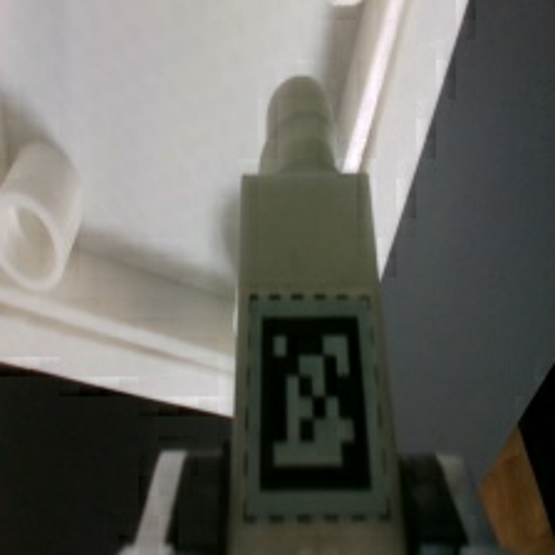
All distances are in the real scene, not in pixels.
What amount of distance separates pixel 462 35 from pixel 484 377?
14.6 centimetres

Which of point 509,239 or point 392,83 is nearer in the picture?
point 392,83

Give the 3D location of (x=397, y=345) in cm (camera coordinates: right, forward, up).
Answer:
(7.5, 25.4, -2.6)

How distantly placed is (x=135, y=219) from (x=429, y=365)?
0.627ft

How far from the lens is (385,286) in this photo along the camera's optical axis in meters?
0.235

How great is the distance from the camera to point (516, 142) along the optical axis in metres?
0.200

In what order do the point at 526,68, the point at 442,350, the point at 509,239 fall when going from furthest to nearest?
the point at 442,350
the point at 509,239
the point at 526,68

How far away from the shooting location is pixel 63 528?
324 millimetres

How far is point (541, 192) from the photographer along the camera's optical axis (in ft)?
0.697

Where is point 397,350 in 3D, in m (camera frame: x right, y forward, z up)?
(0.076, 0.255, -0.028)

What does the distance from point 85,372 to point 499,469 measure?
1.755 meters

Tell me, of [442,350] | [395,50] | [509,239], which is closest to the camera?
[395,50]

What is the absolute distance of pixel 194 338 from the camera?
21.6cm

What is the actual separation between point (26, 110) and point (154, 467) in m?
0.170

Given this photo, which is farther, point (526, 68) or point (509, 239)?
point (509, 239)

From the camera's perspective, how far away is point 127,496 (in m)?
0.309

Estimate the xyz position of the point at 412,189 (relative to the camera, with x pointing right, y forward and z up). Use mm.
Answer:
(70, 210, 25)

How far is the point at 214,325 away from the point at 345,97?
3.95 inches

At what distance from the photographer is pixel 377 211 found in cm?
17.9

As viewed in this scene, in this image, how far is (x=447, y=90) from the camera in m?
0.189

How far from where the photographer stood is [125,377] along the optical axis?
212mm

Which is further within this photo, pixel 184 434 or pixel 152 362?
pixel 184 434

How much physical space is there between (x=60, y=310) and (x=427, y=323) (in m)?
0.211
